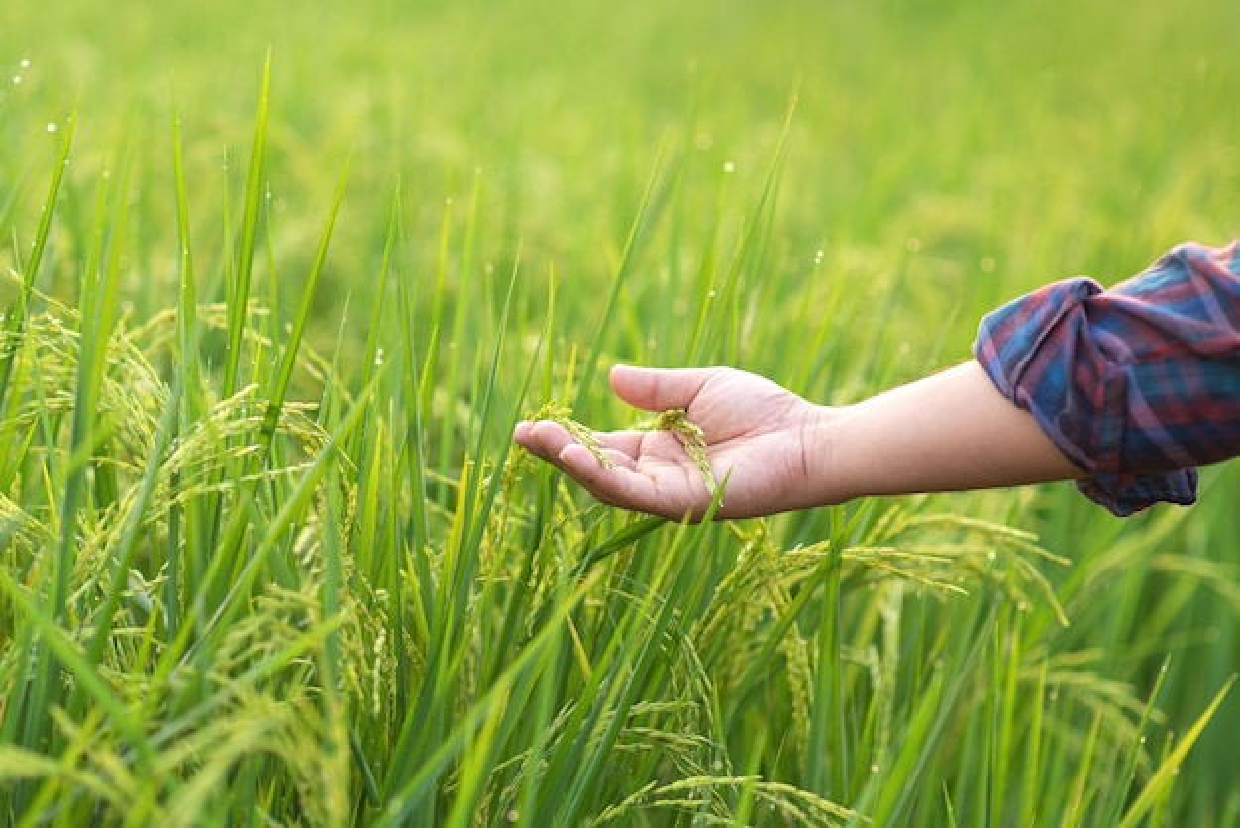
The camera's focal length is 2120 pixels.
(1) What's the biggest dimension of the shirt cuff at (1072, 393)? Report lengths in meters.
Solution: 0.14 m
